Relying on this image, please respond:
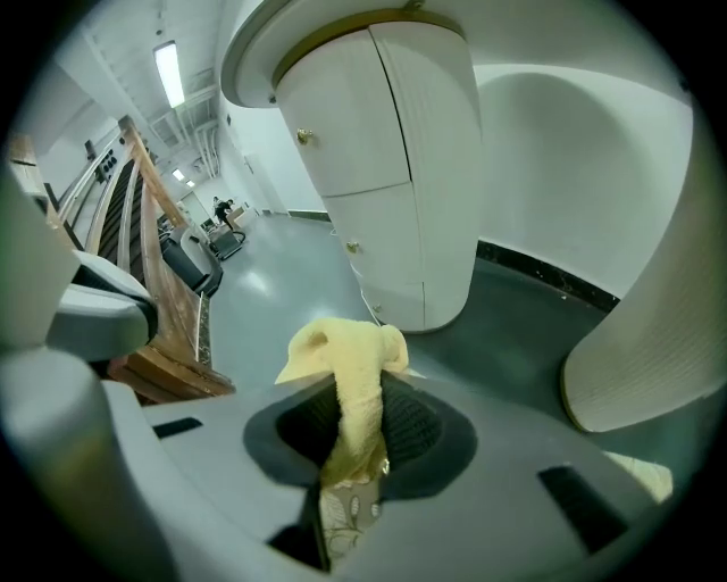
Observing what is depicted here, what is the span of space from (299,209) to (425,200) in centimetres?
204.2

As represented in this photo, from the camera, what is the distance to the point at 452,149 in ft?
0.644

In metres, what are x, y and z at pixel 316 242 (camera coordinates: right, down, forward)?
(-0.394, -0.390, 1.358)

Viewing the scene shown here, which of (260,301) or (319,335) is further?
(260,301)

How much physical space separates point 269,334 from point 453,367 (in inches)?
32.97

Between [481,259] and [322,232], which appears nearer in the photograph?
[481,259]

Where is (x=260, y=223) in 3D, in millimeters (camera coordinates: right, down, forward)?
(-1839, -1185, 2663)

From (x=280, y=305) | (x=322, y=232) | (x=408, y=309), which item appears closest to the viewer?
(x=408, y=309)

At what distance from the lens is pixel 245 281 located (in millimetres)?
1307

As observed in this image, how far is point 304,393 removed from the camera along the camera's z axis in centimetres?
7.3

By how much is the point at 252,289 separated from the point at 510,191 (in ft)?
5.196

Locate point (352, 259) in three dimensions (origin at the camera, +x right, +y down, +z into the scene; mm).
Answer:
(-29, -76, 427)

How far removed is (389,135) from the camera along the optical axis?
7.16 inches

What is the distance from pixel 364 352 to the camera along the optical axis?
0.319 feet

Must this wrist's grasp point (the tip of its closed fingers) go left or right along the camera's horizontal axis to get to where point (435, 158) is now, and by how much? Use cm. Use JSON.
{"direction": "right", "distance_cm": 11.1}

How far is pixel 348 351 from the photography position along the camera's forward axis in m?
0.096

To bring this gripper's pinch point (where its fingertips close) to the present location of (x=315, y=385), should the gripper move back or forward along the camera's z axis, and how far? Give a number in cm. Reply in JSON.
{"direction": "back", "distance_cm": 2.4}

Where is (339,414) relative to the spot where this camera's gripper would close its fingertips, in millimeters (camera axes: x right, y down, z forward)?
(-9, 25, -13)

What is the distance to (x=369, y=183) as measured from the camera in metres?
0.241

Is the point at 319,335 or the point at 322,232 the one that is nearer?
the point at 319,335

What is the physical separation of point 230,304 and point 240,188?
3803 mm

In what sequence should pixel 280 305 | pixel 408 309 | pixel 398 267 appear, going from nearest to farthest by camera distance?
pixel 398 267 → pixel 408 309 → pixel 280 305

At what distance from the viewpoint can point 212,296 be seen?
132.9cm

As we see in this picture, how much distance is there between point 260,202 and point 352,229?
3.670 metres

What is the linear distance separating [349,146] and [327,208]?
0.159 metres

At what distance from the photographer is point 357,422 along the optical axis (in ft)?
0.290

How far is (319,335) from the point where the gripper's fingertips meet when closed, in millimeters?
32
